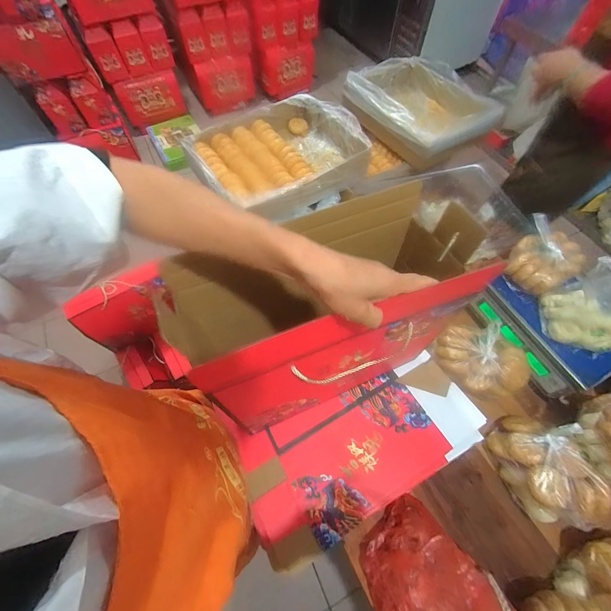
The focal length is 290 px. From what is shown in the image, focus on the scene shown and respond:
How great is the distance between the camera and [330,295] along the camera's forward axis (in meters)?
0.241

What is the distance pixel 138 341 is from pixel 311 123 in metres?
1.054

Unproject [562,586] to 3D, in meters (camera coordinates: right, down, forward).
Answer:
(0.450, 0.492, 0.502)

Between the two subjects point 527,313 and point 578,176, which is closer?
point 527,313

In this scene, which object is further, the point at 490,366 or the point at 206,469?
the point at 490,366

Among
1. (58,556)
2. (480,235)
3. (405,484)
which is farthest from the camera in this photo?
(405,484)

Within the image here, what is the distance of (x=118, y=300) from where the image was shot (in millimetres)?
1006

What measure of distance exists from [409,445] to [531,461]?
27.8cm

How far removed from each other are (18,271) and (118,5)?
8.105 feet

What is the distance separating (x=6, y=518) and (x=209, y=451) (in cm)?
23.6

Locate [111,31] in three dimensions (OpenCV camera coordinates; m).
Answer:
(-1.226, -1.728, 1.806)

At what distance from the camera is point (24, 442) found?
15.7 cm

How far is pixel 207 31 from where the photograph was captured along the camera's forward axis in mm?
2024

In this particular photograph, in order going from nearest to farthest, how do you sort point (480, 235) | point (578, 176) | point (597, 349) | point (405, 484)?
point (480, 235) → point (405, 484) → point (597, 349) → point (578, 176)

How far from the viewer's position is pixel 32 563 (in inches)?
5.38

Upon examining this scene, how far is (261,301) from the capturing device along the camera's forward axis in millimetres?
410

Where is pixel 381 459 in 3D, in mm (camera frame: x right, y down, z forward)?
(129, 260, 485)

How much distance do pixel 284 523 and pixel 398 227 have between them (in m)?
0.480

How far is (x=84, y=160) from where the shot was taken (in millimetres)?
222

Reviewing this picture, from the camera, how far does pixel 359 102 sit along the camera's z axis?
3.322ft

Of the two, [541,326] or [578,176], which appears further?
[578,176]

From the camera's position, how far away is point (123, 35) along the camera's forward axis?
72.04 inches

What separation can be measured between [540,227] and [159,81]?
2542 mm
